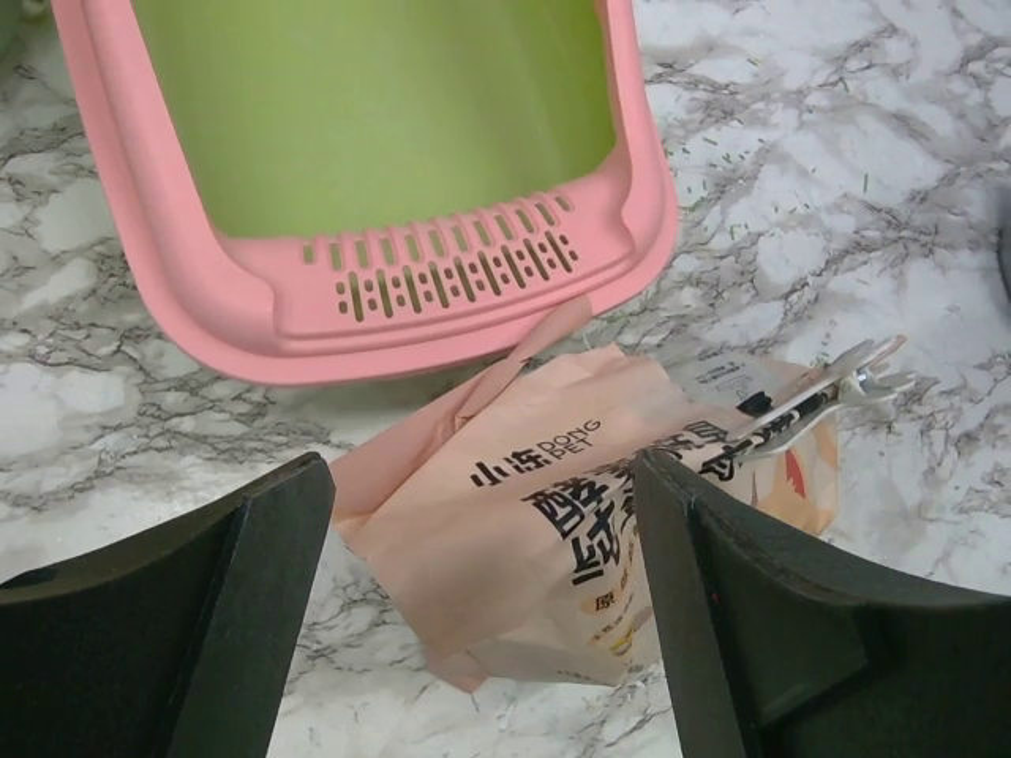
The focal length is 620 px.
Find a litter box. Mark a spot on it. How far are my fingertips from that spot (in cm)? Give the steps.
Where the fingertips would meet: pixel (481, 464), depth: about 14.9 cm
Litter box: pixel (359, 188), depth: about 38.6 cm
Forward = object depth - fingertip depth = 38.6 - 14.9 = 23.7 cm
Right of the fingertips: about -8.8 cm
Down from the fingertips: about -14.3 cm
Distance = sqrt(forward^2 + right^2 + down^2) = sqrt(23.7^2 + (-8.8)^2 + (-14.3)^2) = 29.0 cm
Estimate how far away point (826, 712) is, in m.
0.064
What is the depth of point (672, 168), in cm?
45.8
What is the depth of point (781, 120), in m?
0.496
